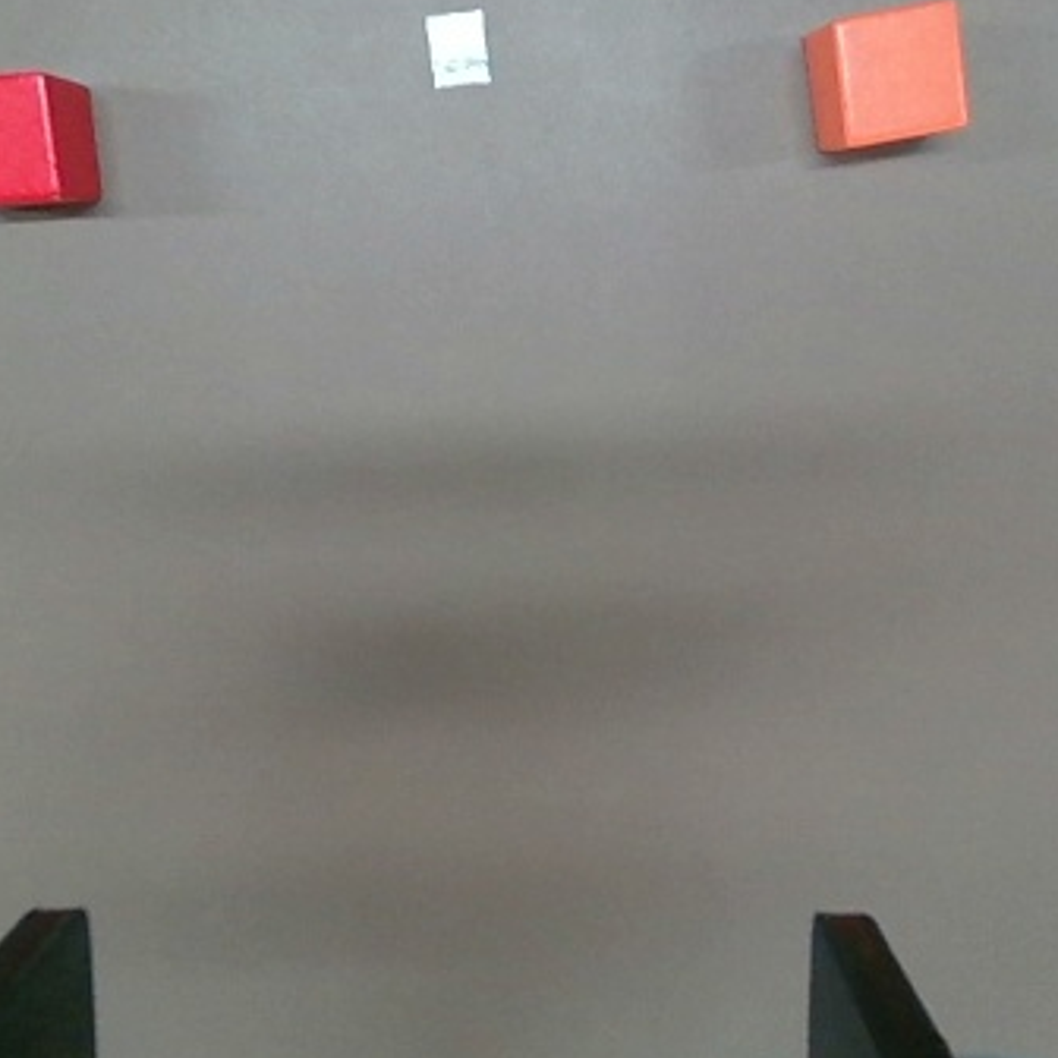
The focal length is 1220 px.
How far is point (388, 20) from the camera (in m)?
0.513
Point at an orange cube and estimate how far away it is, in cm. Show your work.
Pixel: (889, 80)
Edges: (806, 89), (965, 66)
Apparent size = √((965 - 806)² + (89 - 66)²) = 161 px
True size ≈ 6.4 cm
Depth = focal length · true size / apparent size = 1220 · 6.4 / 161 = 48.5 cm
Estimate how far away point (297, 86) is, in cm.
51.9
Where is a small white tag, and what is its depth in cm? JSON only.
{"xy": [455, 45], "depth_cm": 51.6}
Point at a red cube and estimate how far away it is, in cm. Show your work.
Pixel: (11, 146)
Edges: (8, 75), (17, 210)
Apparent size = √((17 - 8)² + (210 - 75)²) = 135 px
True size ≈ 5.2 cm
Depth = focal length · true size / apparent size = 1220 · 5.2 / 135 = 47.0 cm
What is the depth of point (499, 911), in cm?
61.5
